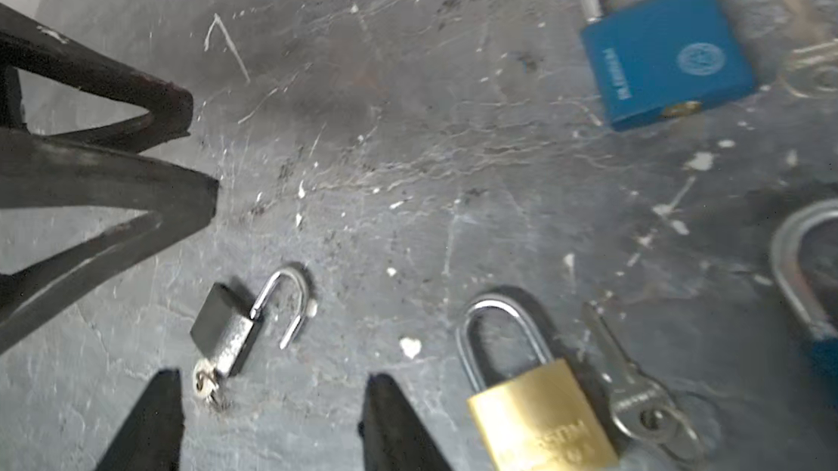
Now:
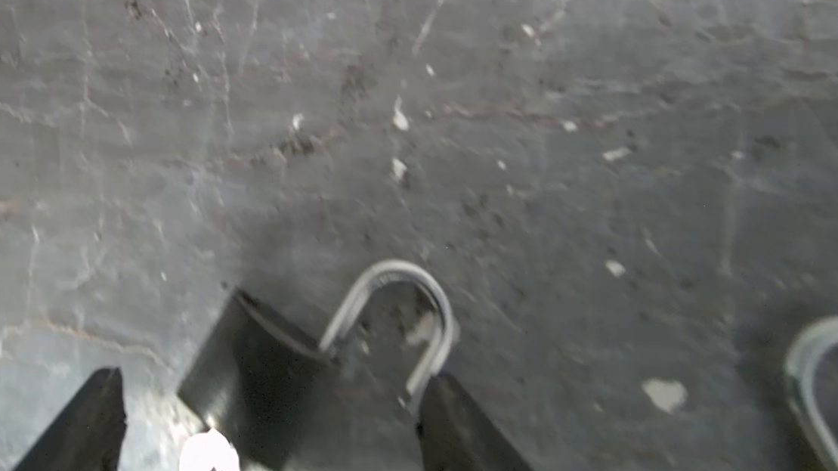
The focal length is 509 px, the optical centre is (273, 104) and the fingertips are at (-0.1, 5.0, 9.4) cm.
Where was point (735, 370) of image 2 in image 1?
[447, 333]
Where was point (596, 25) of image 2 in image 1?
[392, 131]
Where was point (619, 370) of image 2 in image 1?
[389, 332]
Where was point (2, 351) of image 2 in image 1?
[140, 319]
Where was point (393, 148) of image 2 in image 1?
[297, 208]
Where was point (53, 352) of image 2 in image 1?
[157, 320]
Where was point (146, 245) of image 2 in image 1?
[195, 265]
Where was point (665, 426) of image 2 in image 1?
[409, 366]
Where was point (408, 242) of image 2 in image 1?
[299, 259]
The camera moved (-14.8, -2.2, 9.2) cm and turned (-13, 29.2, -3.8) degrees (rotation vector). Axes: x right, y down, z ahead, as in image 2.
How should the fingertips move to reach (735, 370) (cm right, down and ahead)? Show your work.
Match in image 1: (447, 333)
Lens distortion: small
Corrected for the turn = (447, 333) rotated by (13, -29.2, 3.8) degrees = (166, 200)
Parallax in x = 166 - 735 = -569 px
Pixels from centre = 166 - 273 = -107 px
Depth = (focal length · move right - pixels from centre · move ahead) / parallax = (509 · (-14.8) - (-107) · 9.2) / (-569) = (-7533.2 - (-984.4)) / (-569) = -6548.8 / (-569) = 11.5 cm
Right of the camera ≈ 10.5 cm
Down from the camera ≈ 5.6 cm
Offset = (right, down, depth) - fingertips = (10.5, 5.6, 11.5) - (-0.1, 5.0, 9.4) = (10.6, 0.6, 2.1) cm
Is that point where the fingertips would close? no
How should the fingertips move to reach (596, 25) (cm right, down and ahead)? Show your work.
Match in image 1: (392, 131)
Lens distortion: small
Corrected for the turn = (392, 131) rotated by (13, -29.2, 3.8) degrees = (127, 11)
Parallax in x = 127 - 596 = -469 px
Pixels from centre = 127 - 273 = -146 px
Depth = (focal length · move right - pixels from centre · move ahead) / parallax = (509 · (-14.8) - (-146) · 9.2) / (-469) = (-7533.2 - (-1343.2)) / (-469) = -6190 / (-469) = 13.2 cm
Right of the camera ≈ 8.5 cm
Down from the camera ≈ -1.9 cm
Offset = (right, down, depth) - fingertips = (8.5, -1.9, 13.2) - (-0.1, 5.0, 9.4) = (8.6, -6.9, 3.8) cm
Is that point where the fingertips would close? no
